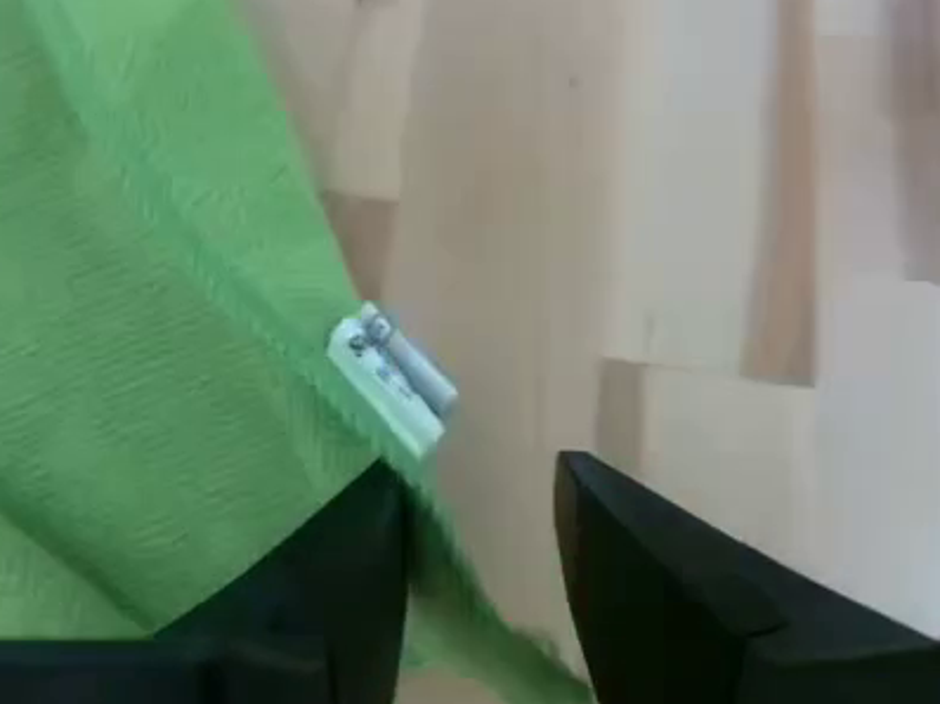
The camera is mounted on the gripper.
What left-right shift would put the TCP in line with the green towel at (3, 409)? Round it.
Answer: 0.08m left
The green towel at (3, 409): still ahead of the fingertips after they advance 0.01m in the direction they face?
Answer: yes
